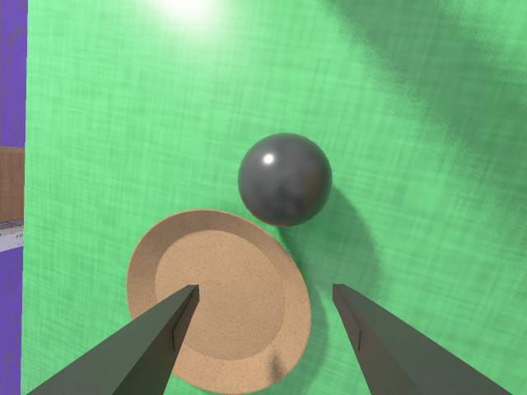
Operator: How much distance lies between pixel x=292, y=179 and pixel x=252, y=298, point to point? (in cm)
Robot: 11.7 centimeters.
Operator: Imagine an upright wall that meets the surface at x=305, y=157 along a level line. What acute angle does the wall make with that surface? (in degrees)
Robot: 51°.
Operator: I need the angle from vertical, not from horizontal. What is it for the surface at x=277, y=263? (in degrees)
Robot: 58°.
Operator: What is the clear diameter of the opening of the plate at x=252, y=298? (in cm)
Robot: 15.4 centimeters.
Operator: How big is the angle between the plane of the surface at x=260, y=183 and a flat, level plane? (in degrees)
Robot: 20°.
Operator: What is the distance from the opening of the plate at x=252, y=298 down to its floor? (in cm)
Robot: 1.2 centimeters.
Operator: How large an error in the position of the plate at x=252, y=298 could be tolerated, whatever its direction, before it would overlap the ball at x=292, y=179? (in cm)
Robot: 1.2 centimeters.
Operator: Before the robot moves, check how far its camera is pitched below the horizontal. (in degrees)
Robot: 76°.
